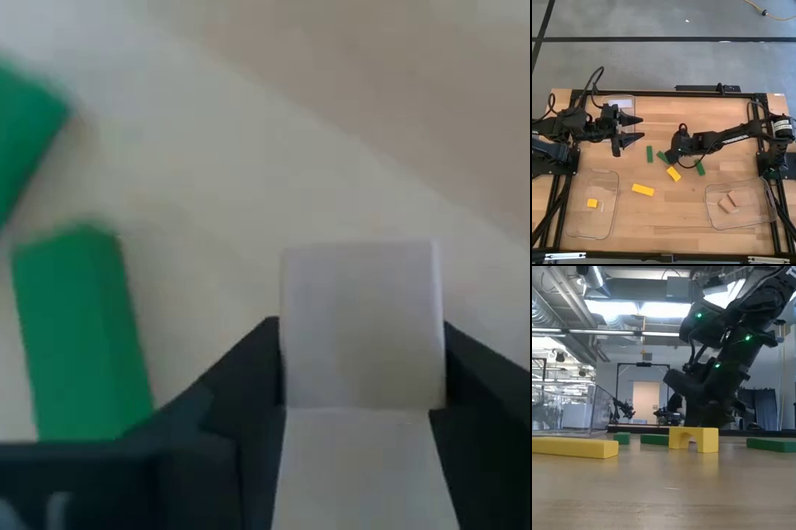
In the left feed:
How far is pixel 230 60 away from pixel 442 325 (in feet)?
0.318

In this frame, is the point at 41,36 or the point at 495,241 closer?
the point at 495,241

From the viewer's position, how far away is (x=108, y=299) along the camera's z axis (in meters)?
0.121

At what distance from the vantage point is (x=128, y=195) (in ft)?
0.453

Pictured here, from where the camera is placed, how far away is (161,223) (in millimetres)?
134

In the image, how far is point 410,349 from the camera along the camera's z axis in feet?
0.264

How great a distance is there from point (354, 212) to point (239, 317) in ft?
0.130

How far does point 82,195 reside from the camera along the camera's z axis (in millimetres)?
142

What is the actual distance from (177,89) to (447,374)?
107 mm

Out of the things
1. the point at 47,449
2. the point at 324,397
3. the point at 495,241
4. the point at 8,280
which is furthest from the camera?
the point at 8,280

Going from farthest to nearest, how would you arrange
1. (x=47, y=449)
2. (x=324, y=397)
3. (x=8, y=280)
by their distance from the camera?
(x=8, y=280)
(x=324, y=397)
(x=47, y=449)

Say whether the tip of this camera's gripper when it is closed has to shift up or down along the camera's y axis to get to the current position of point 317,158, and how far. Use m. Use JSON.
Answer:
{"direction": "up", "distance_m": 0.045}

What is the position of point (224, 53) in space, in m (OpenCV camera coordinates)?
(-0.011, -0.060, 0.136)

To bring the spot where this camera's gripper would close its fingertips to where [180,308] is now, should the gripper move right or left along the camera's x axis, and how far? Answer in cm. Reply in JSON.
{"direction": "left", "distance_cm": 4.3}

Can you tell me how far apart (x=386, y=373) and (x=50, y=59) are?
5.55 inches

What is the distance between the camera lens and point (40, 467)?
36 millimetres

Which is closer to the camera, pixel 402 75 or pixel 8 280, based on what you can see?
pixel 402 75

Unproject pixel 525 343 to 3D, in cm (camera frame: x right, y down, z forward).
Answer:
(5.9, 1.8, 10.3)

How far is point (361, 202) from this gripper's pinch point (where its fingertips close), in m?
0.035

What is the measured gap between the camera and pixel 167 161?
0.136 metres

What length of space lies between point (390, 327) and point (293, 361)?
0.059 ft

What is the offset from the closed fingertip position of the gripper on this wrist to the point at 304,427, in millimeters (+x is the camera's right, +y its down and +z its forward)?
(-12, 21, 6)

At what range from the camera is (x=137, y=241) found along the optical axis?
0.135 metres

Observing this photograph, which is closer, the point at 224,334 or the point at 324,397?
the point at 324,397

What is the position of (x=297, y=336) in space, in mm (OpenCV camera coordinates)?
(6, 13, 85)

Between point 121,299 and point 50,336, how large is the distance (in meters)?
0.018

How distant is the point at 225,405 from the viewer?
67 mm
